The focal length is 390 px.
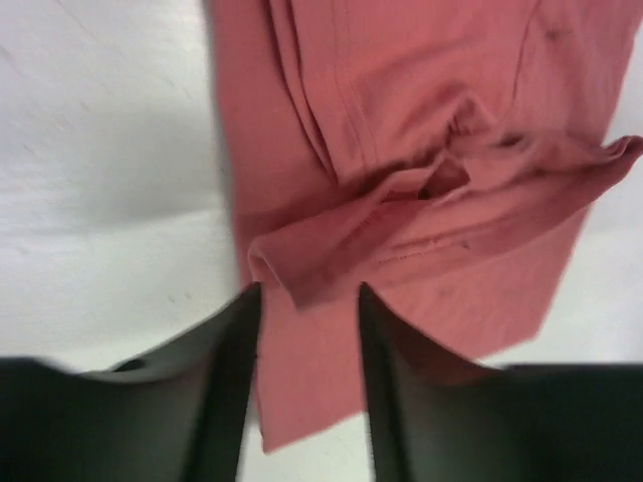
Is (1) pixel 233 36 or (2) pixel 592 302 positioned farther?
(2) pixel 592 302

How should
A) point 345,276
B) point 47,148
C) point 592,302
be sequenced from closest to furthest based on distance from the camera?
point 47,148 → point 345,276 → point 592,302

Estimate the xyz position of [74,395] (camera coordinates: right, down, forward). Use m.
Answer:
(-0.021, 0.013, 0.032)

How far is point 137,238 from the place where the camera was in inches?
6.69

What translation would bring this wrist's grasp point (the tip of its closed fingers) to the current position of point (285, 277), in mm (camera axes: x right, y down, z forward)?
(-12, -8, 41)

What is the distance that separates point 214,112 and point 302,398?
14.2 centimetres

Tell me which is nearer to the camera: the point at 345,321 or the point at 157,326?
the point at 157,326

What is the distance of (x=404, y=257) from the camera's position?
0.23 meters

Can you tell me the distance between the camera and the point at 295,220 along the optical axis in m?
0.19

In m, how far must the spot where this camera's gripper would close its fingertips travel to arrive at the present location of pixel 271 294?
0.06

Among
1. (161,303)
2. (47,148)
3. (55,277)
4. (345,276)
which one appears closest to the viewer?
(47,148)

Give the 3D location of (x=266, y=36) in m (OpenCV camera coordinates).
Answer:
(-0.024, -0.080, 0.150)

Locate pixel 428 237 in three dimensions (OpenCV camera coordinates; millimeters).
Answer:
(58, -4, 226)

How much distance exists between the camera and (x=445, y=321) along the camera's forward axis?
27.1 cm

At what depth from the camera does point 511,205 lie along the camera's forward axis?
9.69 inches

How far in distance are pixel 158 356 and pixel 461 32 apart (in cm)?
18.5

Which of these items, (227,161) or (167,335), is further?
(167,335)

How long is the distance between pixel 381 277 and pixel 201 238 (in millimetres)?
104

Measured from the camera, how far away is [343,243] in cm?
19.5

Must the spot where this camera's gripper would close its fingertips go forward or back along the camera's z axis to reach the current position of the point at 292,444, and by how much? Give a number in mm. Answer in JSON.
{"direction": "back", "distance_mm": 69}

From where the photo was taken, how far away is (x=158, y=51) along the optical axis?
142 millimetres

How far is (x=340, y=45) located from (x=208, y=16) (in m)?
0.05

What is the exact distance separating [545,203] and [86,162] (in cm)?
26.2

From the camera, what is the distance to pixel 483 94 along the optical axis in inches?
7.67

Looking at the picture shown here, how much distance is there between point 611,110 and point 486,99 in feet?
0.39

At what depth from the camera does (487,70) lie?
0.19 meters

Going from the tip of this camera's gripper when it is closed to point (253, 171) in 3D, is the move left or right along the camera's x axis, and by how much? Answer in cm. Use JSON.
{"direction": "left", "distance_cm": 2.5}
